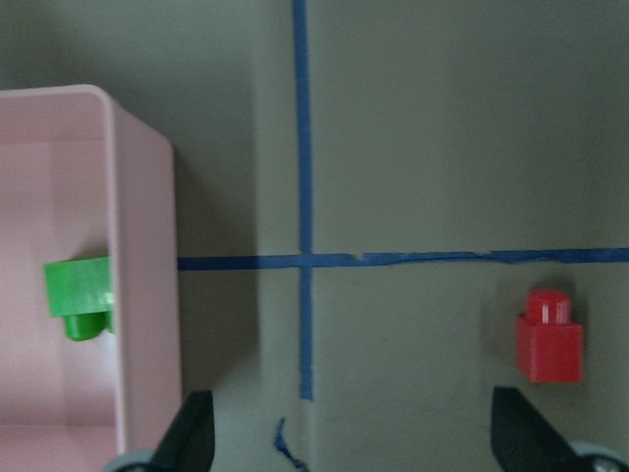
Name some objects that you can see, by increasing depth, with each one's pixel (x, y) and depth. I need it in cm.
1. red toy block: [549, 349]; 29.7 cm
2. green toy block: [79, 291]; 31.0 cm
3. pink plastic bin: [81, 175]; 34.2 cm

